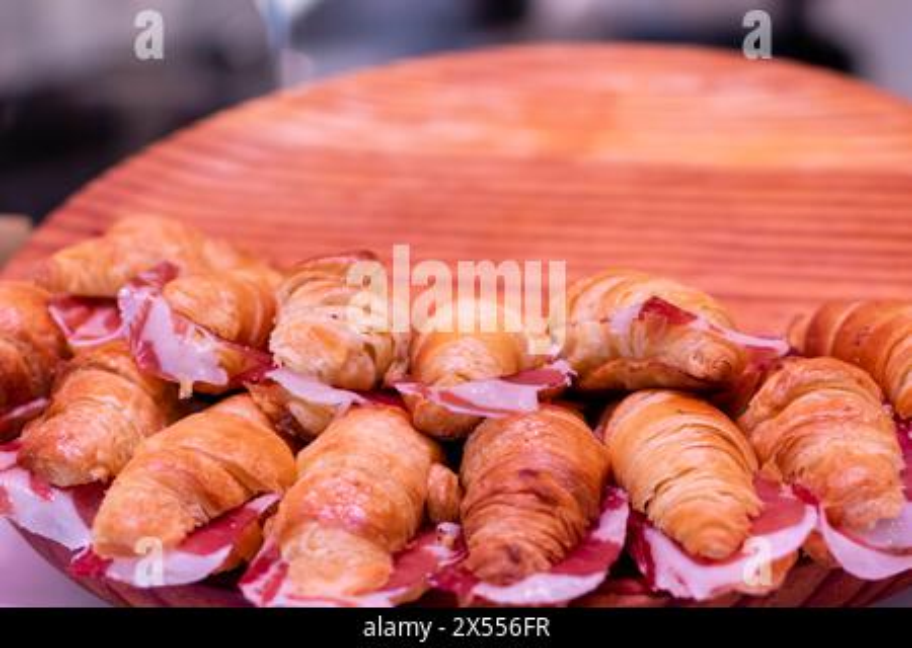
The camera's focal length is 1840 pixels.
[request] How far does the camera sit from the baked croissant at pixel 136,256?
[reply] 77.6 cm
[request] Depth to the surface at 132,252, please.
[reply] 77.7 cm
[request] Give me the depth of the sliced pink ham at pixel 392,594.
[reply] 59.7 cm
